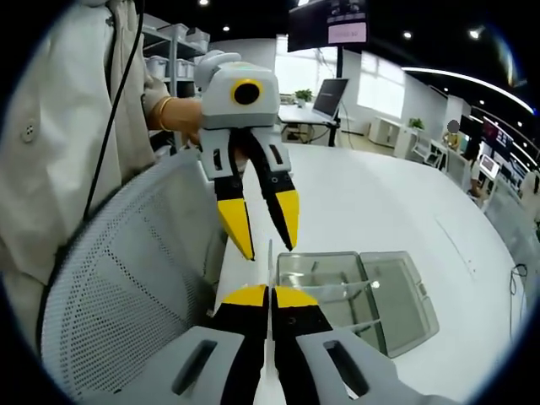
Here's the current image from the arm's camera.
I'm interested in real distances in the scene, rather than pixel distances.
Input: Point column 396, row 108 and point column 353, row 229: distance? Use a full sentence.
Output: As the crow flies, point column 396, row 108 to point column 353, row 229 is 5559 millimeters.
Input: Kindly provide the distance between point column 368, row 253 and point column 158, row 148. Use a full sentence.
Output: The 3D distance between point column 368, row 253 and point column 158, row 148 comes to 2406 millimeters.
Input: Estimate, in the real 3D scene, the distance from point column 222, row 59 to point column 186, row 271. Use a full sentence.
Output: Point column 222, row 59 and point column 186, row 271 are 285 millimeters apart.
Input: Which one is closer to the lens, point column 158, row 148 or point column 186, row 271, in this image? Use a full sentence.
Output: When point column 158, row 148 and point column 186, row 271 are compared by distance to the camera, the closer is point column 186, row 271.
